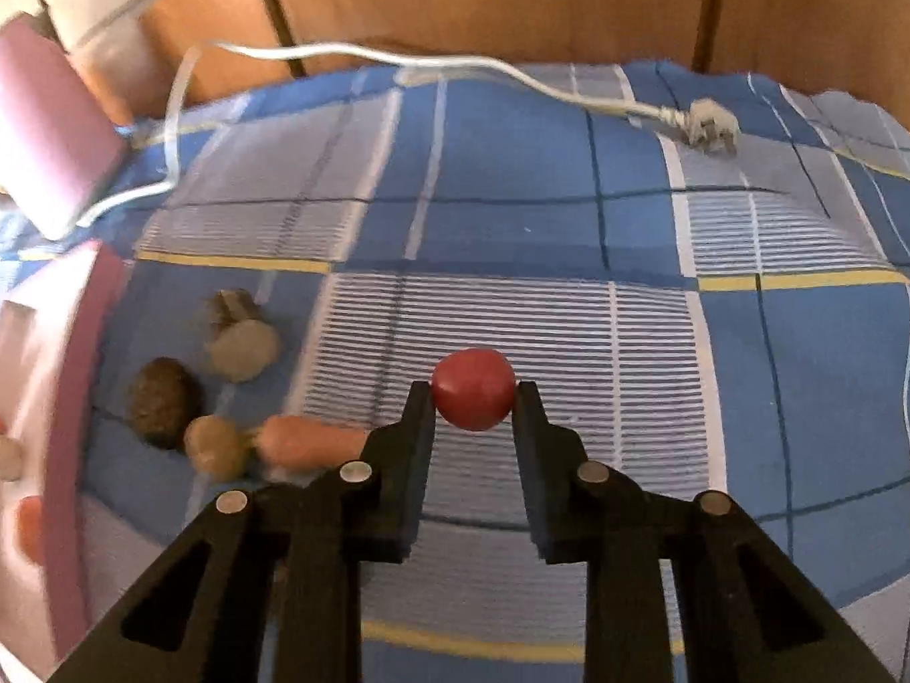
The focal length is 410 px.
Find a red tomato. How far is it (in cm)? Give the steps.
Pixel: (472, 382)
Endpoints: (433, 399), (515, 379)
Span in the image = √((515 - 433)² + (399 - 379)²) = 84 px
Real span ≈ 2.4 cm
Depth = focal length × real span / span in the image = 410 × 2.4 / 84 = 11.7 cm
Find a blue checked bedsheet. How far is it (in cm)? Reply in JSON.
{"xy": [787, 325], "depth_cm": 14.8}
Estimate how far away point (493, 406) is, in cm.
10.9
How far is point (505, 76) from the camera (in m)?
0.27
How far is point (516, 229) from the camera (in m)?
0.20
